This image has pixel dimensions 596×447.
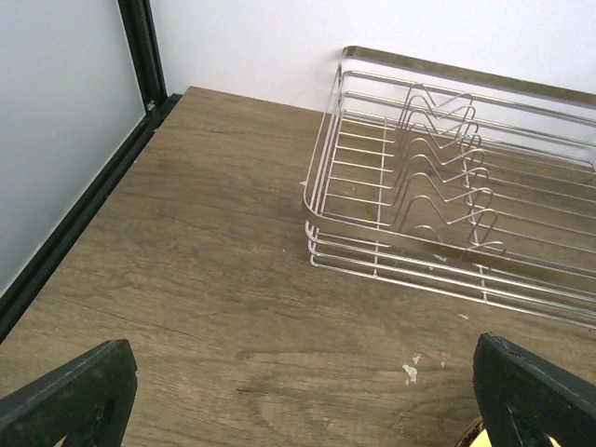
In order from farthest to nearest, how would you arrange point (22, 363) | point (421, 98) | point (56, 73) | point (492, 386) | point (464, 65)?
point (421, 98) → point (464, 65) → point (56, 73) → point (22, 363) → point (492, 386)

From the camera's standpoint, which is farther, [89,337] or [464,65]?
[464,65]

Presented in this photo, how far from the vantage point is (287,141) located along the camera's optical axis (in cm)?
51.1

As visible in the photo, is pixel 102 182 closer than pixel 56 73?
No

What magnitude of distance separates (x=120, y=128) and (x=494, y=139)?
1.827ft

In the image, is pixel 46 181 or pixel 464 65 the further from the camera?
pixel 464 65

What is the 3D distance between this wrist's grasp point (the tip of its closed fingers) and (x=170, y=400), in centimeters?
24.3

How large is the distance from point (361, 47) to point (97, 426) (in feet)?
1.647

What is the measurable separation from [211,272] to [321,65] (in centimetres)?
32.9

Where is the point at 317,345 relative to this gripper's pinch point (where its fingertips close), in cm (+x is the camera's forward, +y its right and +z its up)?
(23.5, 1.3, -7.3)

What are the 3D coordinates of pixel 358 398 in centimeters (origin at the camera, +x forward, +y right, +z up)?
(30.5, 4.8, -14.4)

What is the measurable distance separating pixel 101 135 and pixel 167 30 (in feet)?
0.575

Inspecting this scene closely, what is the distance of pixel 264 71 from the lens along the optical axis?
1.743 ft

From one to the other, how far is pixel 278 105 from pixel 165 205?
25.2 centimetres

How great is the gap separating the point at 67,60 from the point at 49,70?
31 millimetres

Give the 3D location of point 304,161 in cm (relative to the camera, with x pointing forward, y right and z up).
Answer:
(48.7, 0.3, 8.7)

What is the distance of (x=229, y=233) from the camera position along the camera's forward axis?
39.9 centimetres

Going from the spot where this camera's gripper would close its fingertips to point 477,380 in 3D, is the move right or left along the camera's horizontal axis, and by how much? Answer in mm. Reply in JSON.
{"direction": "right", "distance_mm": 45}

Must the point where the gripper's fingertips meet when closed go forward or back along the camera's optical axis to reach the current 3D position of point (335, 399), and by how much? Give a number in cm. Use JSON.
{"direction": "forward", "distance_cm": 20.8}

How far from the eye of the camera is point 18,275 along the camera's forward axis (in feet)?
1.283

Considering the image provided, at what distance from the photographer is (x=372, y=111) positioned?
1.803 feet

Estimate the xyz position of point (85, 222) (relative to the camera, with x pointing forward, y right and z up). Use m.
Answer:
(0.410, -0.246, 0.005)

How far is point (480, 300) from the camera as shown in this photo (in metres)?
0.379

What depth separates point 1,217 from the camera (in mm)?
359

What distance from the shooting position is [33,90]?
1.194 feet

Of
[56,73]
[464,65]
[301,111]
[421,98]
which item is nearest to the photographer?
[56,73]

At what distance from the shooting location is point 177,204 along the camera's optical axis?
41.7 cm
